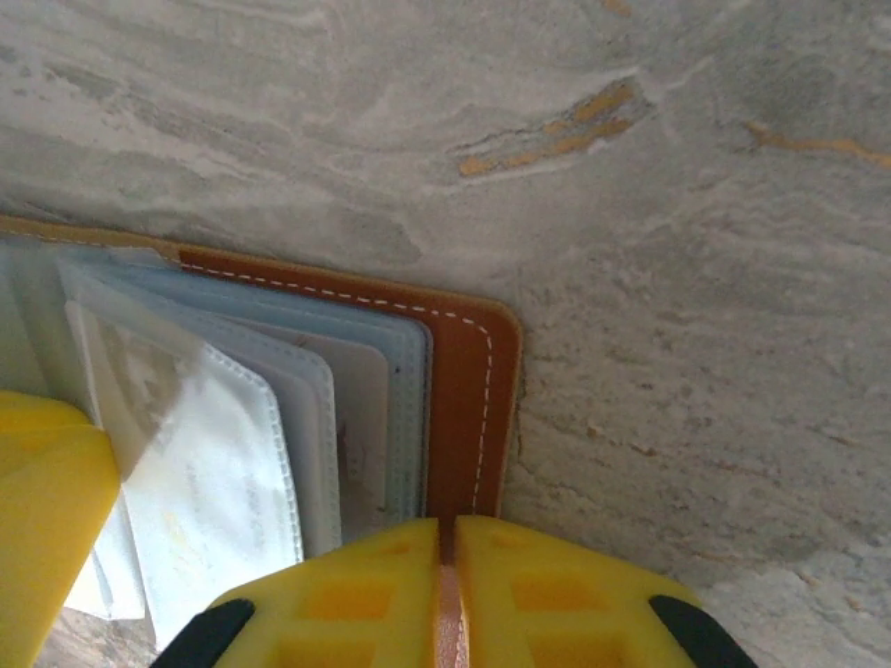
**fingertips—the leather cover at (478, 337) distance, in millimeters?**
38 mm

